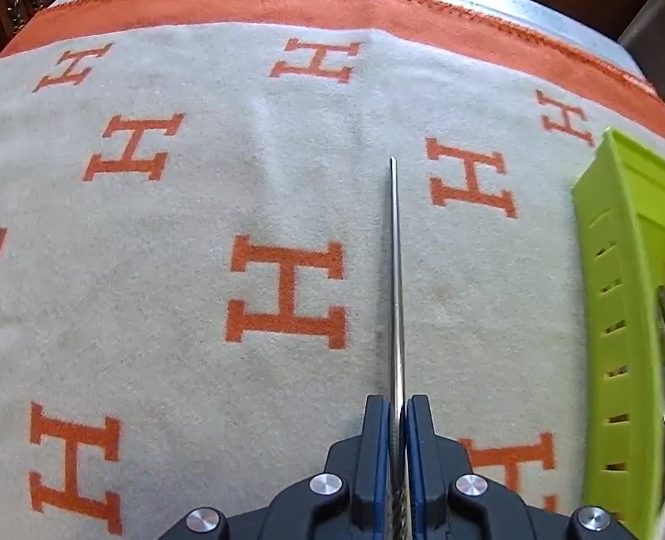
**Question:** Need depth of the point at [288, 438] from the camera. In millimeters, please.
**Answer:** approximately 130 mm

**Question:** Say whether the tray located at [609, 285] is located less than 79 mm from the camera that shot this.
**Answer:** no

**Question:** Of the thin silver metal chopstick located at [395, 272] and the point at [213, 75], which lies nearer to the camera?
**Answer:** the thin silver metal chopstick located at [395, 272]

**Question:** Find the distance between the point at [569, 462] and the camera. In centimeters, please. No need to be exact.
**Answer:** approximately 13 cm

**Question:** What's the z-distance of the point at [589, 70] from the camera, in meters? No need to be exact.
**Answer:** approximately 0.28 m

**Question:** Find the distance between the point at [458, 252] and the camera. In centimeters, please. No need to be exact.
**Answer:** approximately 17 cm

